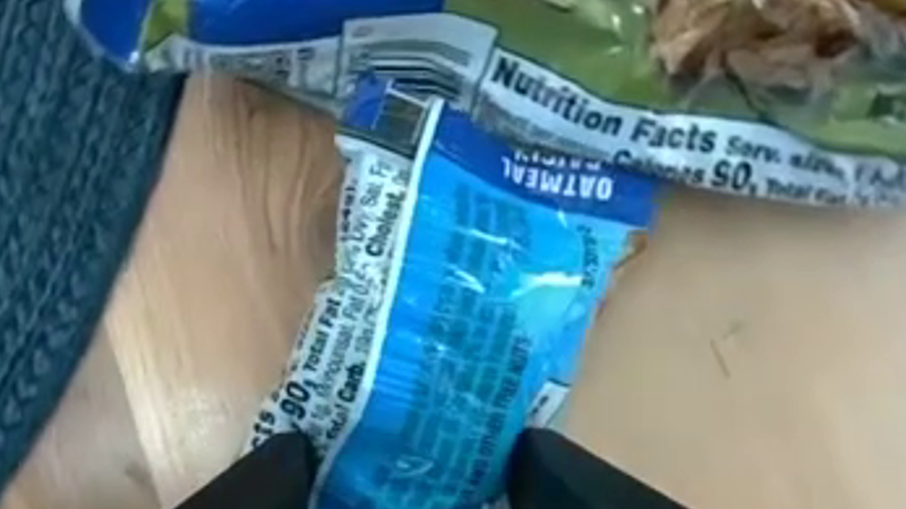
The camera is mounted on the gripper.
| the blue bar at <445, 345> camera range (millimetres) | 101 |
| approach-axis distance from fingertips to the green-wrapped bar at <646, 6> (millimetres) | 6 |
| left-right and up-down from the tool axis to the blue bar at <445, 345> (millimetres; positive means right and down) | (3, -19) |
| lateral correction for the green-wrapped bar at <646, 6> | right |
